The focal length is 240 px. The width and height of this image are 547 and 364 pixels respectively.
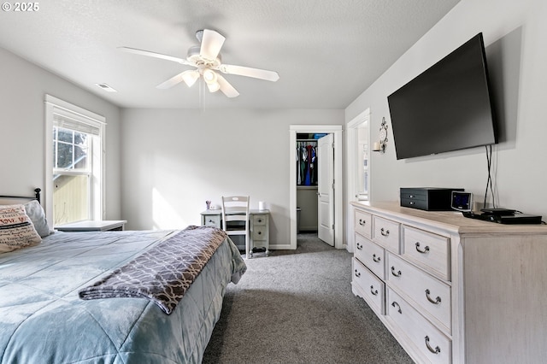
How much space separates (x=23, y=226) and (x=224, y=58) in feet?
7.29

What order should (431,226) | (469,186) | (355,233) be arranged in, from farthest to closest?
(355,233)
(469,186)
(431,226)

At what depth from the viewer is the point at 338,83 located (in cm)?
307

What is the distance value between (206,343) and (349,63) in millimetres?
2766

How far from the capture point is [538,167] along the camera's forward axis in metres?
1.19

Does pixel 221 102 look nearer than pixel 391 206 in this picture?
No

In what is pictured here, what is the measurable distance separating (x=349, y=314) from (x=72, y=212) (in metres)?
3.71

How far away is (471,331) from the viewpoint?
108 centimetres

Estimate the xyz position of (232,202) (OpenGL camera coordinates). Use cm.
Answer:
(-69, -35, -406)

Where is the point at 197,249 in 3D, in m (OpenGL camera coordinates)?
(-0.51, -0.45, -1.62)

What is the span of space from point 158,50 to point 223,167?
211cm

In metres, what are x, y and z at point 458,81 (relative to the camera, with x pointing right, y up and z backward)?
(1.19, 0.65, -1.55)

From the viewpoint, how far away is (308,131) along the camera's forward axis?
13.7 ft

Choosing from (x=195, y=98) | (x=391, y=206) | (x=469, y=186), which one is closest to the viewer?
(x=469, y=186)

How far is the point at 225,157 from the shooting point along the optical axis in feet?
13.5

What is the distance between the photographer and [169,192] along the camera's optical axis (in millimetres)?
4105

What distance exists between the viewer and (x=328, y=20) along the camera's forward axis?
1.86 m

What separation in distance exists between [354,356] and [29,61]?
399cm

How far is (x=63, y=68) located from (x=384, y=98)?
362 centimetres

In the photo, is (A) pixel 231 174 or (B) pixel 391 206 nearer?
(B) pixel 391 206

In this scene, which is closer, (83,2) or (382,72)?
(83,2)

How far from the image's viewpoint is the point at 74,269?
127 cm

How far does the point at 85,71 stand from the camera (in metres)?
2.72
